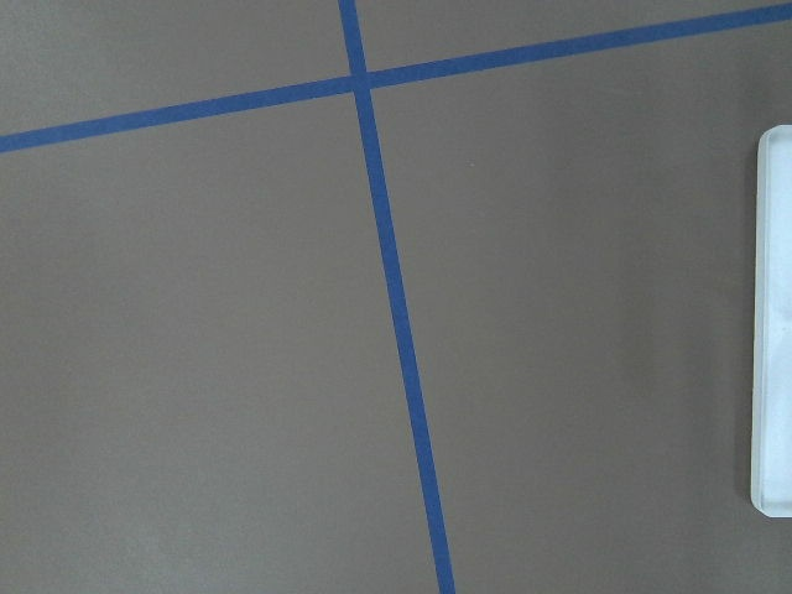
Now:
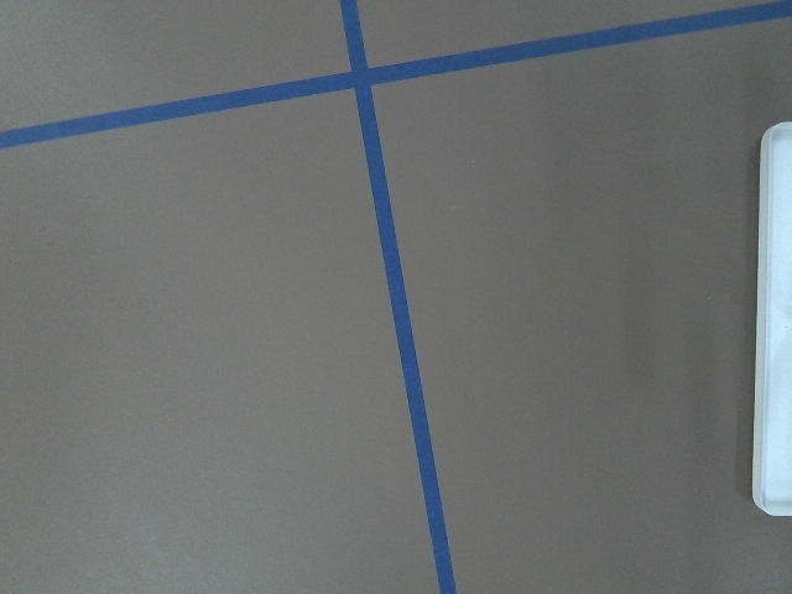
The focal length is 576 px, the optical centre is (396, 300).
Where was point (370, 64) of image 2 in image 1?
[369, 68]
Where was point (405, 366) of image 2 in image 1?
[404, 369]
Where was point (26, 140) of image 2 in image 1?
[27, 144]
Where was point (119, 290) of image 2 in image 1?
[119, 293]
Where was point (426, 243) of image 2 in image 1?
[425, 245]
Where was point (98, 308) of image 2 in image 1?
[98, 311]
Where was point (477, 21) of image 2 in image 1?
[475, 25]
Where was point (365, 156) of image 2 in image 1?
[364, 159]
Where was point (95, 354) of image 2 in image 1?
[96, 357]
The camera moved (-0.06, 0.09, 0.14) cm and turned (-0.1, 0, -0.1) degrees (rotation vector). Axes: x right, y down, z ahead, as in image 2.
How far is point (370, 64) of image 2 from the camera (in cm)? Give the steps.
In image 1: (369, 68)
Lens distortion: small
With the camera's turn undone = (369, 68) rotated by (0.1, 0, 0.1) degrees = (369, 67)
Shift in y = 67 − 64 = 3 px, too small to triangulate
Depth ≈ 35.0 cm
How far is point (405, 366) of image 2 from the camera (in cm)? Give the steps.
In image 1: (404, 369)
Lens distortion: small
With the camera's turn undone = (404, 369) rotated by (0.1, 0, 0.1) degrees = (404, 368)
Shift in y = 368 − 366 = 2 px, too small to triangulate
Depth ≈ 35.9 cm
